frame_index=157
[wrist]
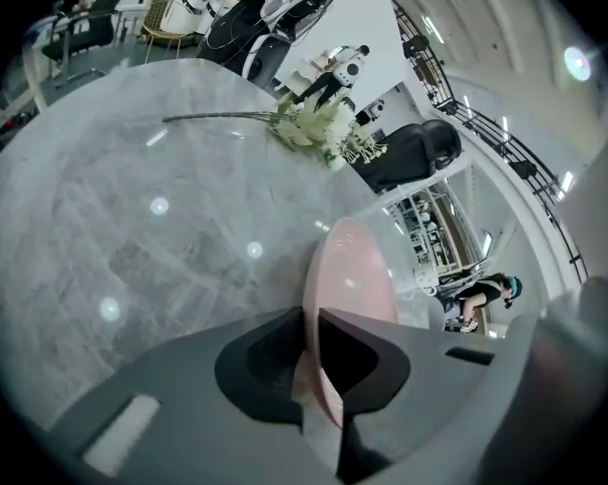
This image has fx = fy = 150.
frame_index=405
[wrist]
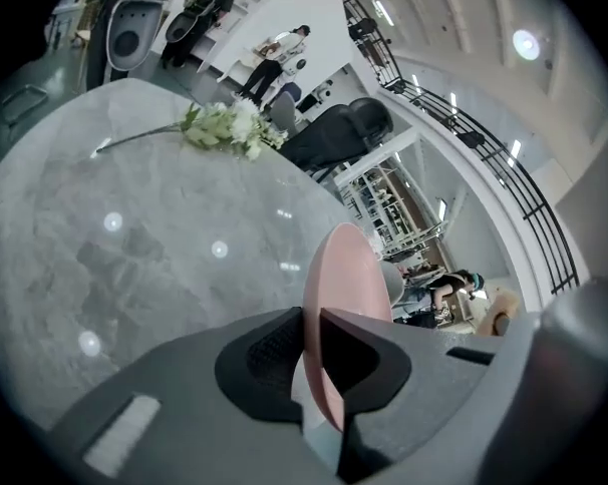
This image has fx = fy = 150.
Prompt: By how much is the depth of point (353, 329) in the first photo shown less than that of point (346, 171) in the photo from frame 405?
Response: 130.7 in

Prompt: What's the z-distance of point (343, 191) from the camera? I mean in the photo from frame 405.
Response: 154.1 in

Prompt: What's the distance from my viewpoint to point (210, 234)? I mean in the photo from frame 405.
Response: 7.7 in

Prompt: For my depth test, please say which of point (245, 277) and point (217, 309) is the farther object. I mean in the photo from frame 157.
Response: Point (245, 277)

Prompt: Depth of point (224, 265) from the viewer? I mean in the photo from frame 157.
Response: 4.4 in

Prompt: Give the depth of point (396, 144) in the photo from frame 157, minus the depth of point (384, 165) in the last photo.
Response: -112.2 in

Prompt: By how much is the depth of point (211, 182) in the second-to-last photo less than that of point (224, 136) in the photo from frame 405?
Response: 4.3 in

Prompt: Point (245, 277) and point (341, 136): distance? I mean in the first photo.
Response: 10.2 in

